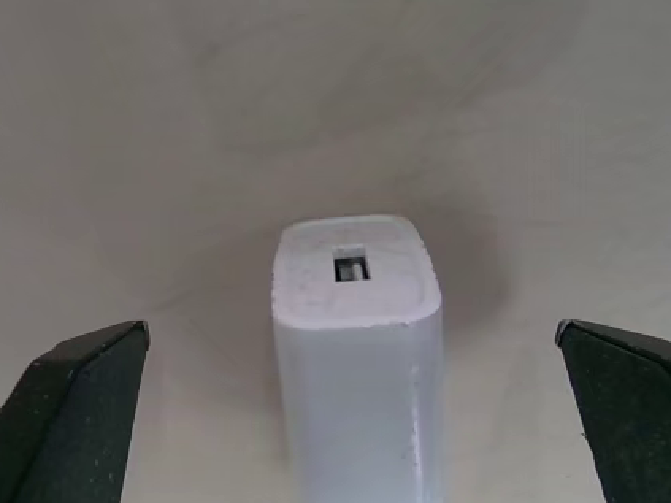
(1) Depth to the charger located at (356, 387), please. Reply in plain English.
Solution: The charger located at (356, 387) appears at a camera distance of 9.2 cm.
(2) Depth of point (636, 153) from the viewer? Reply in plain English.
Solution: Along the camera's viewing axis, point (636, 153) is 11.6 cm out.
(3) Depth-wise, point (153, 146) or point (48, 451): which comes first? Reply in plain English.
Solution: Of point (153, 146) and point (48, 451), the one in front from the camera's view is point (48, 451).
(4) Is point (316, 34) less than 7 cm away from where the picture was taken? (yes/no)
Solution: no
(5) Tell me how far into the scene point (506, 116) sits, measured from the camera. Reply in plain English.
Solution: The camera sees point (506, 116) at a depth of 11.3 cm.
